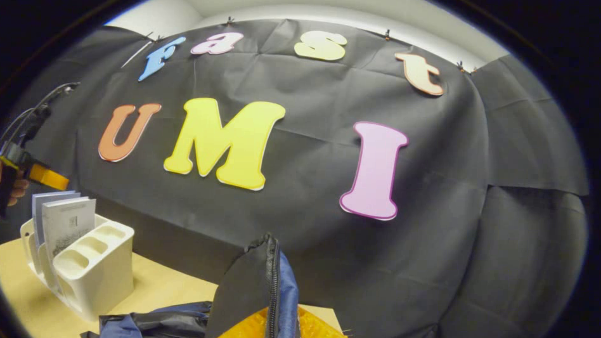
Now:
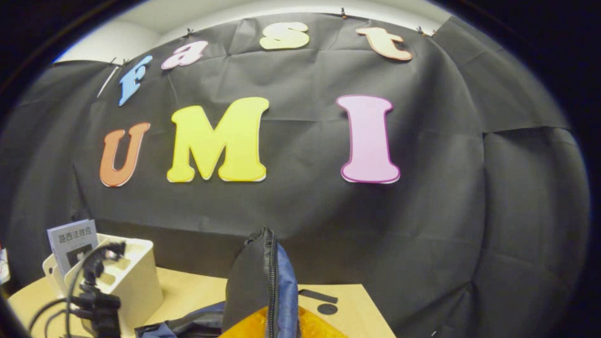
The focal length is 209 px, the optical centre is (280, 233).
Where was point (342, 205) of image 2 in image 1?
[333, 232]
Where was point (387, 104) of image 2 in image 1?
[403, 139]
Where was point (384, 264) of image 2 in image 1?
[358, 294]
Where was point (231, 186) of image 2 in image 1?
[225, 188]
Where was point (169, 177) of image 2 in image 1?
[166, 165]
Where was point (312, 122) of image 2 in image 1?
[323, 142]
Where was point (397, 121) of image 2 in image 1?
[407, 158]
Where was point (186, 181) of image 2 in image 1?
[182, 173]
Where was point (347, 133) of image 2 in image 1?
[355, 161]
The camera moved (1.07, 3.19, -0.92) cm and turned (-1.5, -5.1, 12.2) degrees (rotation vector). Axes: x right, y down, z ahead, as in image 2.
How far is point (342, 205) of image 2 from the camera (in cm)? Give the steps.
Same point in image 1: (333, 232)
Lens distortion: small
Without the rotation = (333, 232) rotated by (1.5, 5.1, -12.2) degrees = (351, 213)
Disparity in x = 351 − 342 = 9 px, too small to triangulate
Depth ≈ 54.7 cm
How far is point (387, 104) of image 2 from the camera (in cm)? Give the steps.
Same point in image 1: (403, 139)
Lens distortion: too large to triangulate
Depth ≈ 43.5 cm
